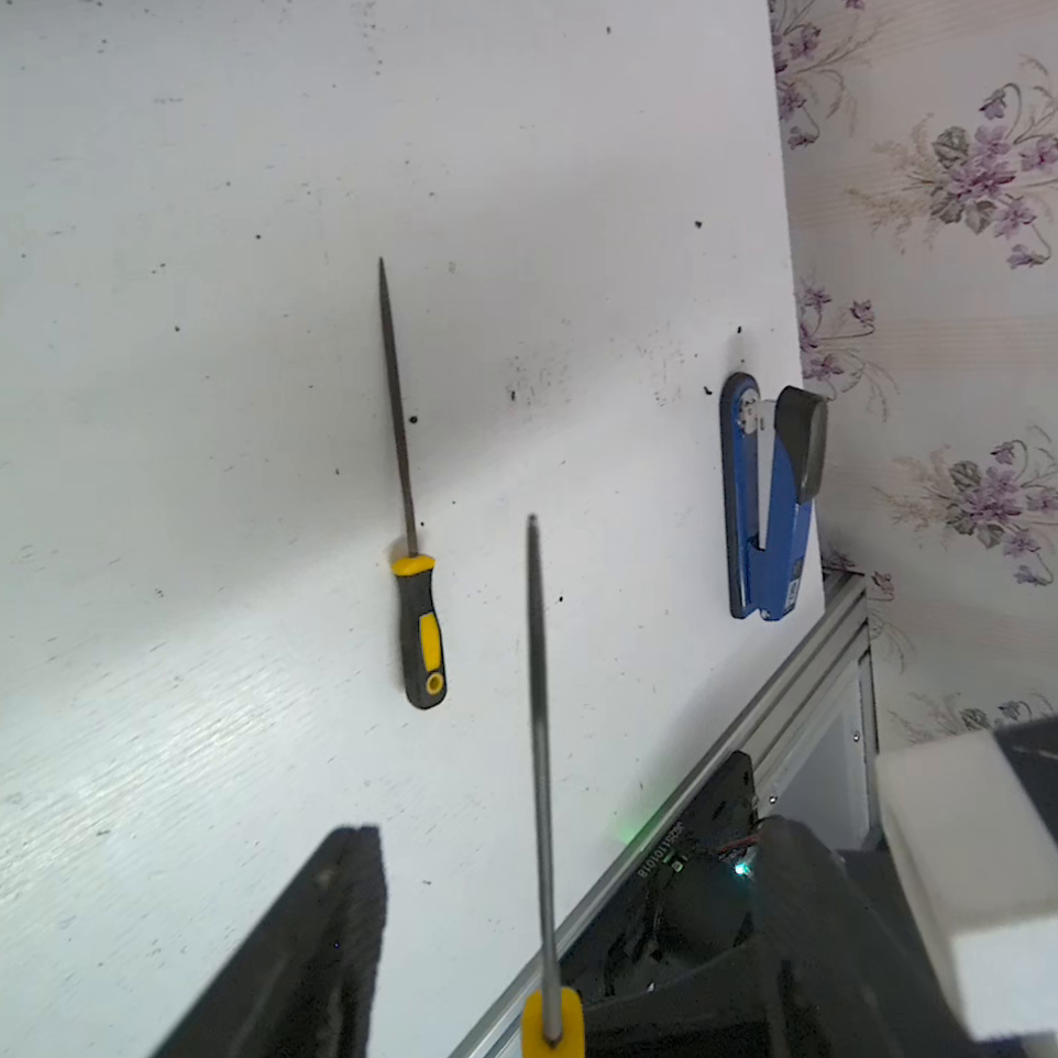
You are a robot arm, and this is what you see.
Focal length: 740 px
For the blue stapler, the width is 5.8 centimeters.
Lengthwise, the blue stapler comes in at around 13.8 centimeters.
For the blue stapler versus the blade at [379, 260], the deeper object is the blue stapler.
